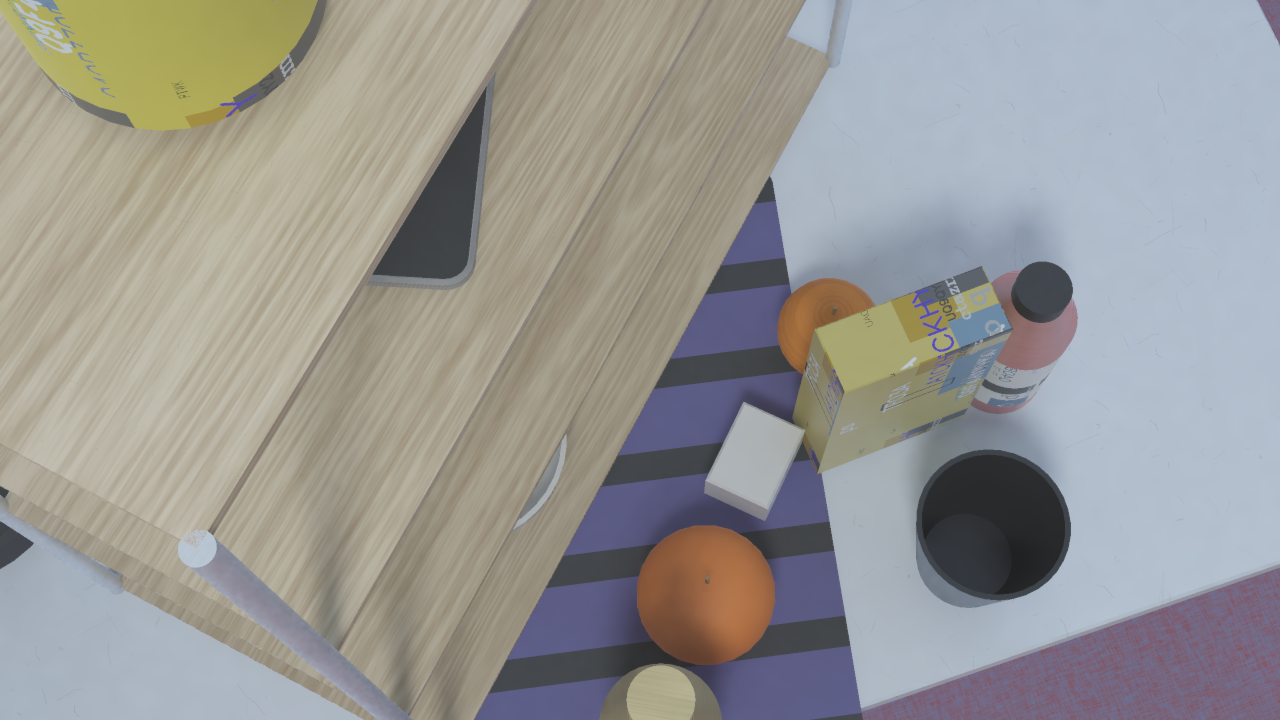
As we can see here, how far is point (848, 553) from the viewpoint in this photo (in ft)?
3.351

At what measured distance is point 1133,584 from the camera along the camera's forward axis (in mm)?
1014

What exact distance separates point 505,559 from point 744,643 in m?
0.154

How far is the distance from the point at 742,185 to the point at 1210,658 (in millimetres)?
818

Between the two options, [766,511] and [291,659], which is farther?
[766,511]

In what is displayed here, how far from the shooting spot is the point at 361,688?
66.9 cm

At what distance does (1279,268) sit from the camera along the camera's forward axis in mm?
1075

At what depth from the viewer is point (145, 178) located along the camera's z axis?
480 mm

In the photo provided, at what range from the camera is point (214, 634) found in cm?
100.5

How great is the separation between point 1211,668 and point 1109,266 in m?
0.701

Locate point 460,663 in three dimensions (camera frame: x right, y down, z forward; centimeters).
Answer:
(-10.2, 17.3, 99.8)

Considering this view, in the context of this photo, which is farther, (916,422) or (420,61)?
(916,422)

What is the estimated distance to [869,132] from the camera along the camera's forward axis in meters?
1.107

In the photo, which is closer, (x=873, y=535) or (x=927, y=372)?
(x=927, y=372)

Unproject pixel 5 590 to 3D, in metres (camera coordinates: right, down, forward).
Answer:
(-0.369, 0.134, 1.020)

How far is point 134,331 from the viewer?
465mm

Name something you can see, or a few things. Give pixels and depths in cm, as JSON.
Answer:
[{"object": "cup", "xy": [990, 529], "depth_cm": 102.1}, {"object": "bottle", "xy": [1032, 337], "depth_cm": 94.2}]

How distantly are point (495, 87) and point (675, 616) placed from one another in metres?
0.358
